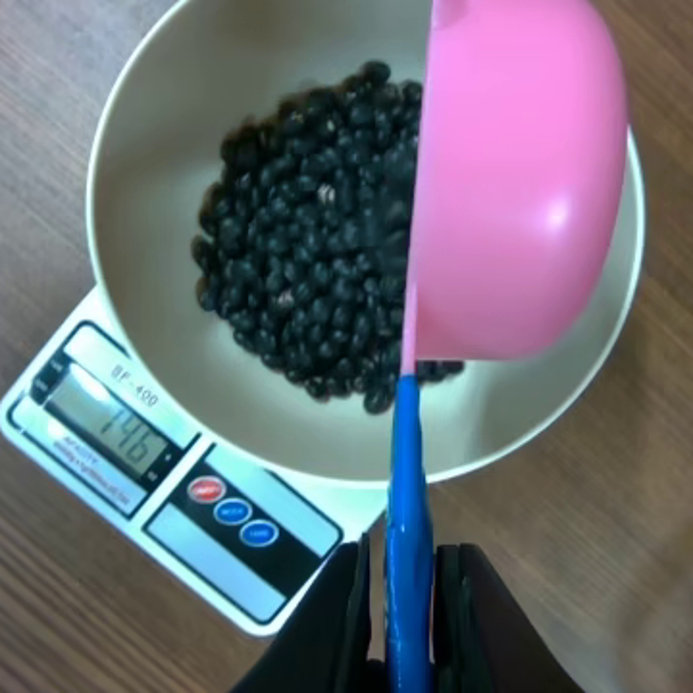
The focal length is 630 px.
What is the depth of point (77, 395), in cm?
25.8
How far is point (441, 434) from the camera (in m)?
0.22
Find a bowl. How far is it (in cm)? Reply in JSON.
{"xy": [228, 56], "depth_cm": 21.0}
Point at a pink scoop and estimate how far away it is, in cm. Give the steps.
Position in the image: (522, 145)
Endpoints: (418, 177), (621, 194)
Size in pixels = √((621 − 418)² + (194 − 177)²) = 204 px
Actual size ≈ 3.6 cm
Depth = focal length × actual size ÷ size in pixels = 630 × 3.6 ÷ 204 = 11.1 cm
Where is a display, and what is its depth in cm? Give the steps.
Position in the image: (85, 403)
Endpoints: (60, 382), (154, 461)
Size in pixels = √((154 − 60)² + (461 − 382)²) = 123 px
Actual size ≈ 5.1 cm
Depth = focal length × actual size ÷ size in pixels = 630 × 5.1 ÷ 123 = 26.1 cm
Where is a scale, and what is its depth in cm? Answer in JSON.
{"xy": [239, 526], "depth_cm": 26.2}
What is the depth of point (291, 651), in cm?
6.2
